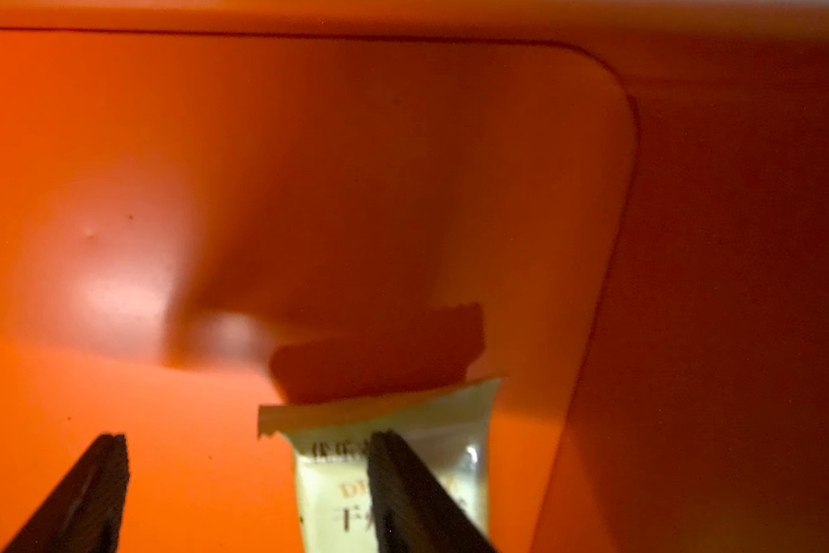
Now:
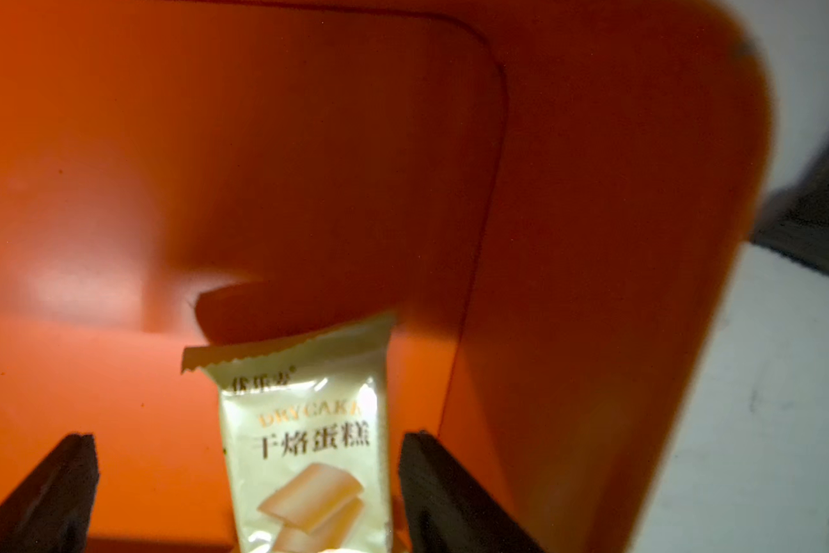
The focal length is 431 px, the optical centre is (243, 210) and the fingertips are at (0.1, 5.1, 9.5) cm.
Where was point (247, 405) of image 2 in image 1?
[327, 473]
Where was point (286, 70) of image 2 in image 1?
[367, 106]
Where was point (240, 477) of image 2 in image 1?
[318, 549]
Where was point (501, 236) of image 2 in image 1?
[630, 295]
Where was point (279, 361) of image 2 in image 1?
[364, 428]
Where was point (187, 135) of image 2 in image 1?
[255, 175]
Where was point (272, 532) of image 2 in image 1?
out of view
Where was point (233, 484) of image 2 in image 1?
out of view
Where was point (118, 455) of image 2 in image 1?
[181, 508]
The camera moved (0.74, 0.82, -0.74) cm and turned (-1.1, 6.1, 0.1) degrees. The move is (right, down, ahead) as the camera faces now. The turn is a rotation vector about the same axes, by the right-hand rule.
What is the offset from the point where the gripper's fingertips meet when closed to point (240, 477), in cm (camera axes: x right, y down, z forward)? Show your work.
In image 1: (318, 549)
Lens distortion: small
With the camera's turn undone = (318, 549) rotated by (1.1, -6.1, -0.1) degrees = (271, 532)
Parallax in y = 532 - 477 = 55 px
Pixels from centre = 532 - 210 = 322 px
Depth = (focal length * move down - pixels from centre * move ahead) / parallax = (431 * 0.82 - 322 * (-0.74)) / 55 = (353.42 - (-238.28)) / 55 = 591.7 / 55 = 10.8 cm
Right of the camera: about -0.1 cm
Down from the camera: about 6.3 cm
From the fingertips = (right, down, depth) - fingertips = (-0.1, 6.3, 10.8) - (0.1, 5.1, 9.5) = (-0.2, 1.2, 1.3) cm
Would closing now pinch that exact spot? maybe
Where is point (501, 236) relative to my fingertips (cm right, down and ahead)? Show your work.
In image 1: (630, 295)
Lens distortion: small
With the camera's turn undone = (630, 295) rotated by (1.1, -6.1, -0.1) degrees = (553, 279)
Parallax in x = 553 - 501 = 52 px
Pixels from centre = 553 - 243 = 310 px
Depth = (focal length * move right - pixels from centre * move ahead) / parallax = (431 * 0.74 - 310 * (-0.74)) / 52 = (318.94 - (-229.4)) / 52 = 548.34 / 52 = 10.5 cm
Right of the camera = (x - centre x) * depth / focal length = (501 - 243) * 10.5 / 431 = 6.3 cm
Down from the camera = (y - centre y) * depth / focal length = (236 - 210) * 10.5 / 431 = 0.6 cm
From the fingertips = (right, down, depth) - fingertips = (6.3, 0.6, 10.5) - (0.1, 5.1, 9.5) = (6.2, -4.5, 1.0) cm
Would closing now pinch that exact spot? no
